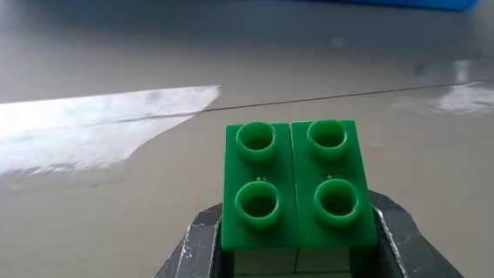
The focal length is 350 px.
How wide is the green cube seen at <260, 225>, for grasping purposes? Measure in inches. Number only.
0.6
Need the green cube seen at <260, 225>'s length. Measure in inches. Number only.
1.4
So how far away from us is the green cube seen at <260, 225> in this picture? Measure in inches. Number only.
2.7
